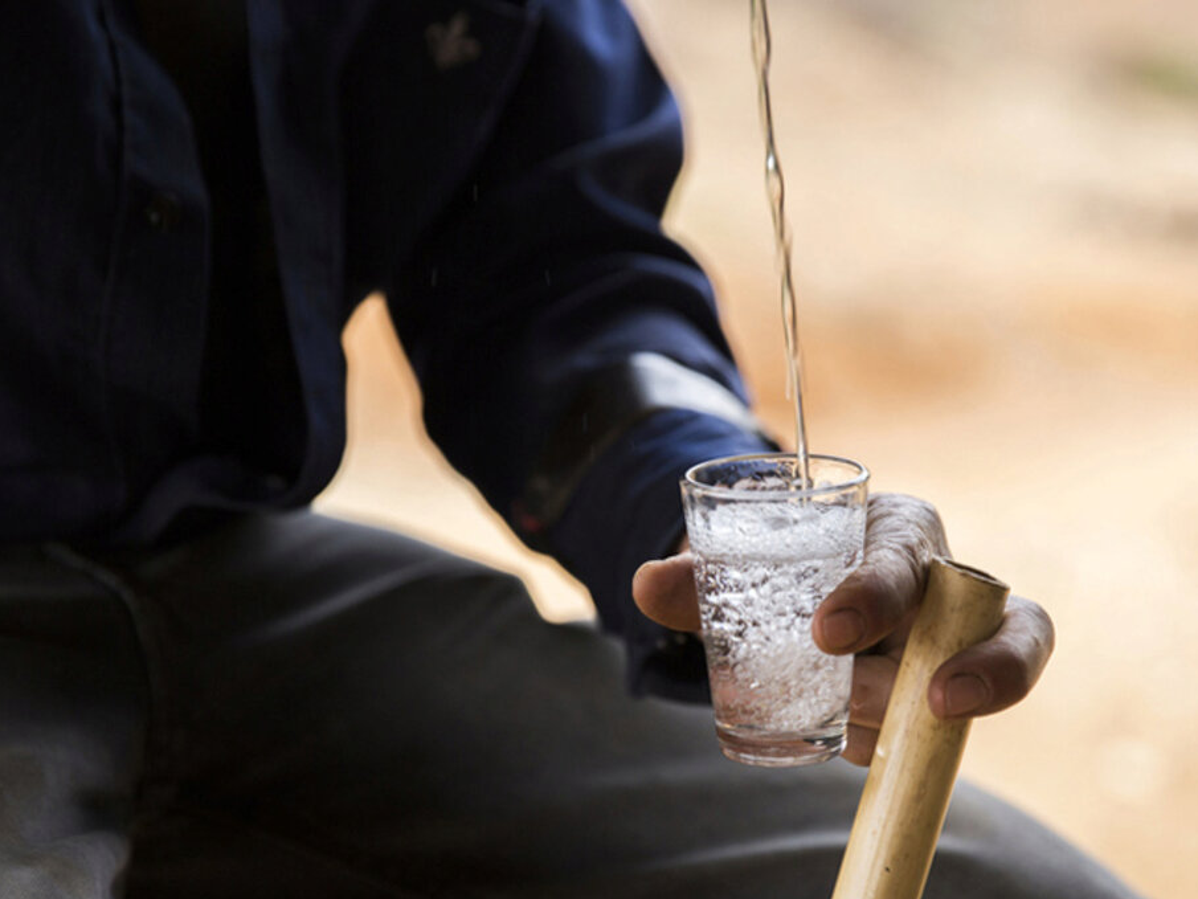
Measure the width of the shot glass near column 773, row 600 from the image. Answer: 4.1 cm
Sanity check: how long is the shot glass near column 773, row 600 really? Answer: 7.7 cm
